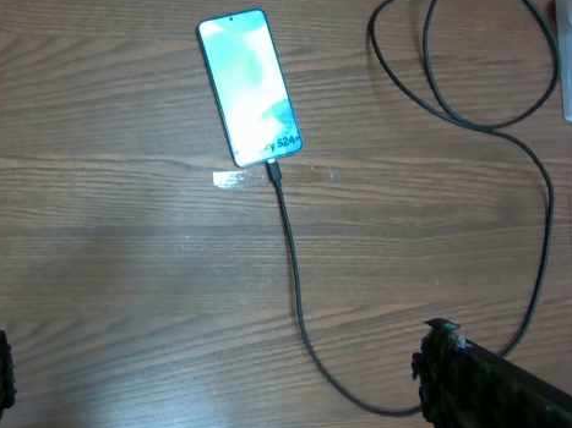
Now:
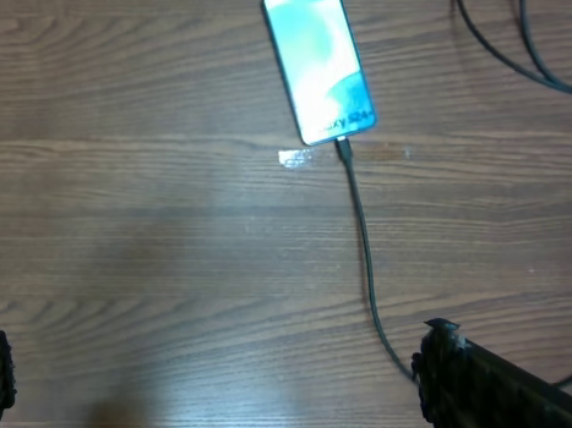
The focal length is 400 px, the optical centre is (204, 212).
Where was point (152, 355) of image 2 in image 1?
[86, 376]
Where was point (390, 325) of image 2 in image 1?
[316, 337]
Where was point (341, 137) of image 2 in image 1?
[271, 160]
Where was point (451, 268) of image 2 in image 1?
[370, 282]
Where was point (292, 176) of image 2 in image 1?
[225, 196]
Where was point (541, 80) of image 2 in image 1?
[441, 114]
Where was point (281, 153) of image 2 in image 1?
[215, 174]
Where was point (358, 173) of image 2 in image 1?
[286, 193]
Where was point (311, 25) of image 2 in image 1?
[243, 54]
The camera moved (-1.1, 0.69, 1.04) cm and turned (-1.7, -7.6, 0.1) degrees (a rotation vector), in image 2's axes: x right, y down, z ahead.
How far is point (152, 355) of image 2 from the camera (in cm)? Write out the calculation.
In image 1: (86, 376)
Lens distortion: small
Without the rotation = (86, 376) rotated by (1.7, 7.6, -0.1) degrees = (143, 358)
Disparity in x = 143 - 152 = -9 px, too small to triangulate
Depth ≈ 39.8 cm
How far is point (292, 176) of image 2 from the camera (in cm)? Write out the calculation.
In image 1: (225, 196)
Lens distortion: small
Without the rotation = (225, 196) rotated by (1.7, 7.6, -0.1) degrees = (279, 184)
Disparity in x = 279 - 292 = -13 px
Pixels from centre = 279 - 204 = 75 px
Depth = (focal length * move right - pixels from centre * move ahead) / disparity = (400 * (-1.1) - 75 * 1.04) / (-13) = (-440 - 78) / (-13) = -518 / (-13) = 39.8 cm
